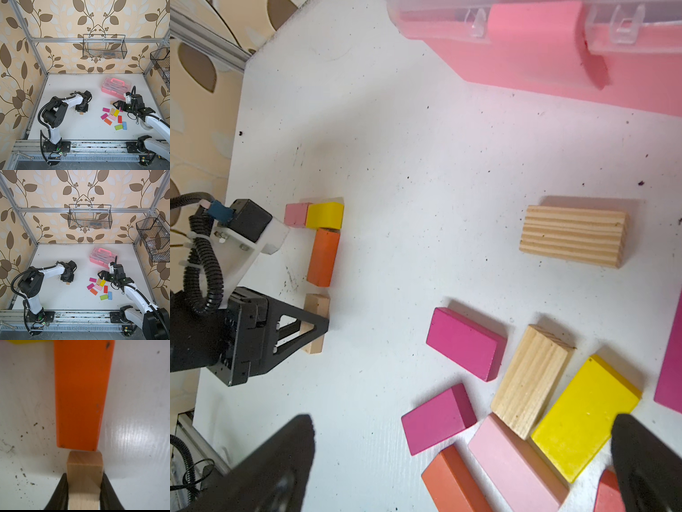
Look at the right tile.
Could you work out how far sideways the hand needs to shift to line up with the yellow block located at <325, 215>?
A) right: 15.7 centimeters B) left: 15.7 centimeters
B
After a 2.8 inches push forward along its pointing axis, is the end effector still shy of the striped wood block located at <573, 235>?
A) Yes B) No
A
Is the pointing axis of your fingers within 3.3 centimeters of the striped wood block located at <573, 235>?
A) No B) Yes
A
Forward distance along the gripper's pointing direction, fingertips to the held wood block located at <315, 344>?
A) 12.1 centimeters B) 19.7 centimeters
B
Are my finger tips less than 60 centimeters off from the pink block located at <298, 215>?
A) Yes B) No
A
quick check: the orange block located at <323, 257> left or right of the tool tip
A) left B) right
A
